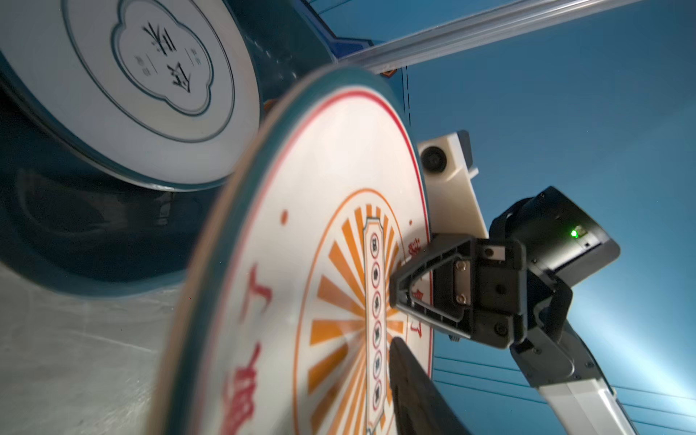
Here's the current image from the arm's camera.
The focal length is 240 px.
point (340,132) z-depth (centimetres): 7.3
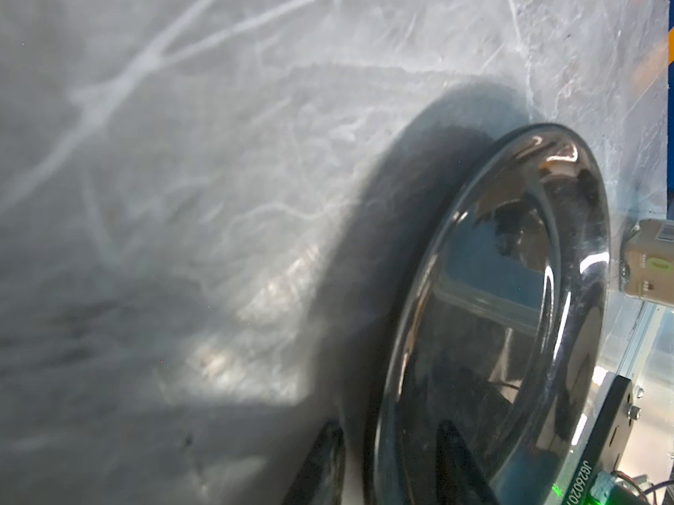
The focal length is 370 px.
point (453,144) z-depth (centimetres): 10.9
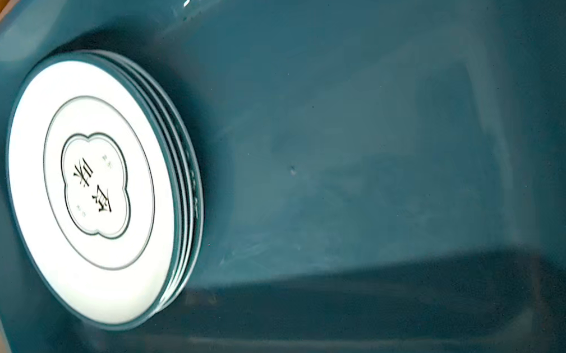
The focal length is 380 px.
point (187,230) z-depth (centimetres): 21.1
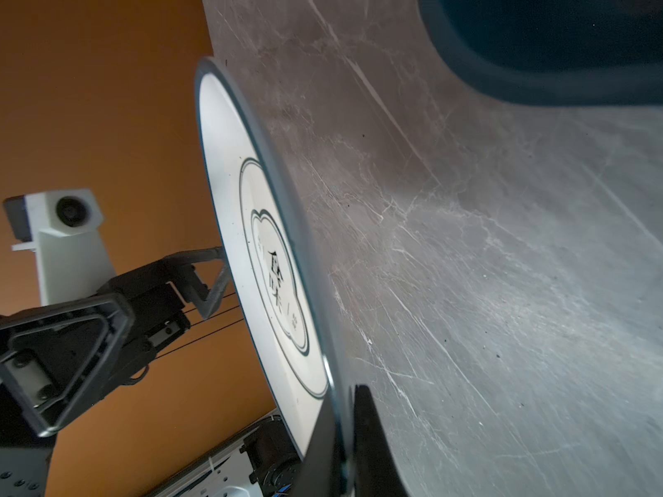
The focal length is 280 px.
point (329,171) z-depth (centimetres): 30.4
